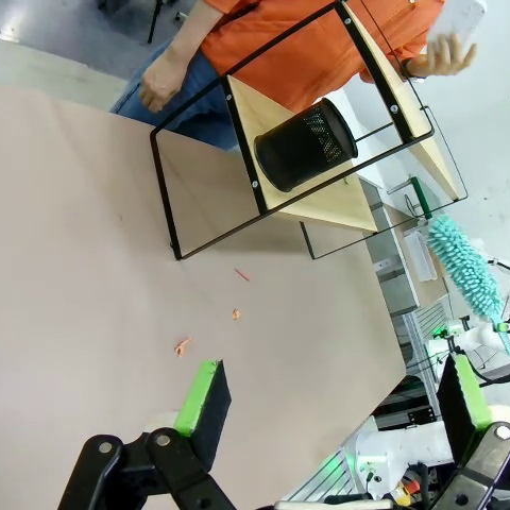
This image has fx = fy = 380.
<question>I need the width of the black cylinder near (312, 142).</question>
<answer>about 0.073 m</answer>
